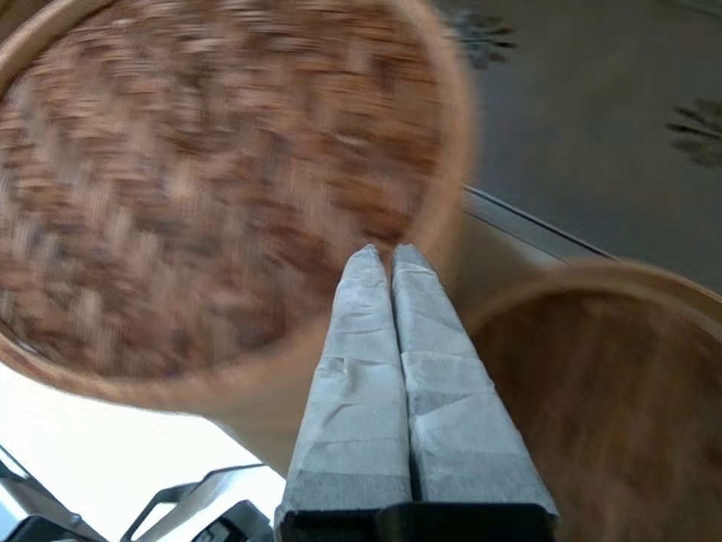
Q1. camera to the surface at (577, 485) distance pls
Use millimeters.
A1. around 345 millimeters

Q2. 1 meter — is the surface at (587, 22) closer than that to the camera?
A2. yes

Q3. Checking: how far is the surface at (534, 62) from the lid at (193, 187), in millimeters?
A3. around 450 millimeters

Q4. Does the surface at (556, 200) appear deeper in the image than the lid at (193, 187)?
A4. yes

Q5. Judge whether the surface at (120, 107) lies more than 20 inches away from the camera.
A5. no

